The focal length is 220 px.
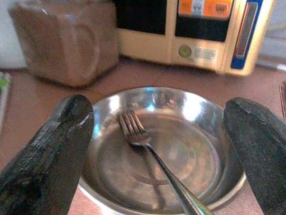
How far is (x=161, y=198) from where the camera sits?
179mm

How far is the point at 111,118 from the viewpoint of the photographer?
0.233 meters

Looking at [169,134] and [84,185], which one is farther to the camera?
[169,134]

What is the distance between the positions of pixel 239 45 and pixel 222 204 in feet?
0.727

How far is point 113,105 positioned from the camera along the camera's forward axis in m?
0.236

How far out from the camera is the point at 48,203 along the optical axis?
63mm

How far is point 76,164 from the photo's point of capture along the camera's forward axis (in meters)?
0.080

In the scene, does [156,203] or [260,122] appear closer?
[260,122]

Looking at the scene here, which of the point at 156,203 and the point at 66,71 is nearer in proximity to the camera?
the point at 156,203

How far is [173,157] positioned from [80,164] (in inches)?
5.67

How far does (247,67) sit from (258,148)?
260 millimetres

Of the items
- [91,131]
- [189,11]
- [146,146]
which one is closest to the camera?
[91,131]

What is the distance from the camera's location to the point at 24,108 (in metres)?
0.277

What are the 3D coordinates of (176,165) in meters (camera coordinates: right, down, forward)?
(0.032, 0.056, 0.206)

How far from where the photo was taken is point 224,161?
196mm

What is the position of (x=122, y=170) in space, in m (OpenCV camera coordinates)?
(-0.020, 0.058, 0.200)

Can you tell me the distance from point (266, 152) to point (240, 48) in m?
0.254

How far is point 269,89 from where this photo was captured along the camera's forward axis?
0.326m

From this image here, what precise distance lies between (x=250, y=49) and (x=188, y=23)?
0.092 m

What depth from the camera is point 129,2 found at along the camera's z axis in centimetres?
30.9

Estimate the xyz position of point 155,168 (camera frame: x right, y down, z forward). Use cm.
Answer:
(1.1, 5.8, 20.3)

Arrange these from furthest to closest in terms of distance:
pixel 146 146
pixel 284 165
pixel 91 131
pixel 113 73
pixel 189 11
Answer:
pixel 113 73
pixel 189 11
pixel 146 146
pixel 91 131
pixel 284 165

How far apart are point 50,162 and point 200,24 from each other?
281mm
